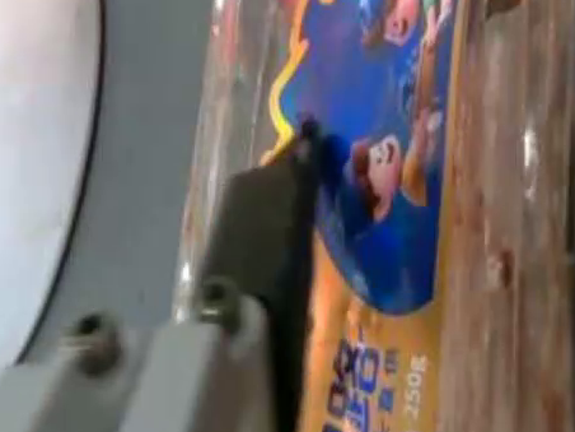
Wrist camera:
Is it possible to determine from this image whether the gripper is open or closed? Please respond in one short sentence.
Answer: The gripper's state cannot be determined with certainty, as only one dark, blurred finger is clearly visible.
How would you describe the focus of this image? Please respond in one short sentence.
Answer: The image is noticeably blurred, particularly around the gripper in the foreground.
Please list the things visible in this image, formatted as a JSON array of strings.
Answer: ["gripper with a dark finger and light grey parts", "clear plastic food package with a blue and orange label", "white object with a curved dark edge", "grey surface"]
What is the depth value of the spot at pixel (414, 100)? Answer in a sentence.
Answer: The z-distance from the camera to the spot at pixel (414, 100) is 0.117 metres.
